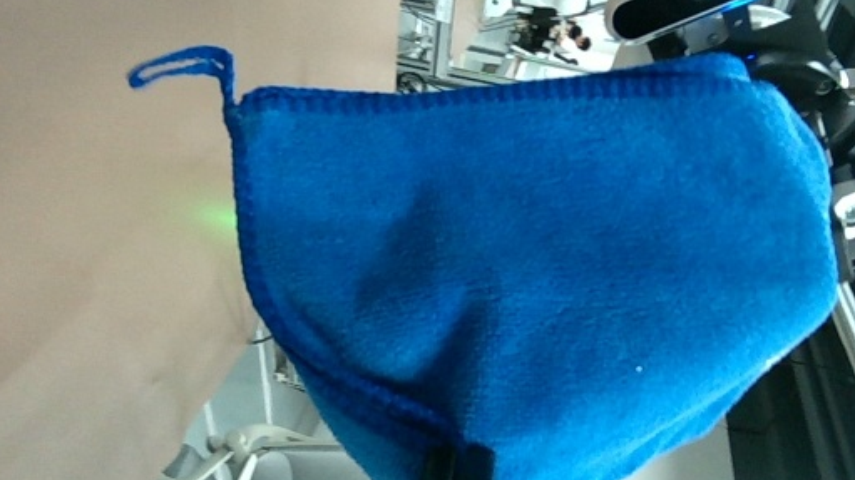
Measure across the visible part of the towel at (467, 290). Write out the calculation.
Physical size: about 15.8 cm
Edges: (248, 287), (833, 297)
Size in the image = sqrt((833 - 248)^2 + (297 - 287)^2) = 585 px
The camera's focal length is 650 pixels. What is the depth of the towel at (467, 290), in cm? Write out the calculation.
Depth = focal length * physical size / size in the image = 650 * 15.8 / 585 = 17.6 cm
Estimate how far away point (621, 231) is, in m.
0.180
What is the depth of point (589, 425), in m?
0.170
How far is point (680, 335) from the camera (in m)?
0.176
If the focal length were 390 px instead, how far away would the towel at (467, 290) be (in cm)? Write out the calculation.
Depth = focal length * physical size / size in the image = 390 * 15.8 / 585 = 10.5 cm
